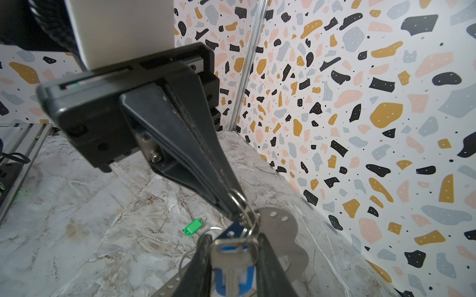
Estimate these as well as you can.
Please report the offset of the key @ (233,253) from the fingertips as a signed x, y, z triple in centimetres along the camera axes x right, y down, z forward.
(0.1, -0.5, -1.9)
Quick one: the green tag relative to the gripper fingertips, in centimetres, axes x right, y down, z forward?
(-8.9, 12.5, 30.2)
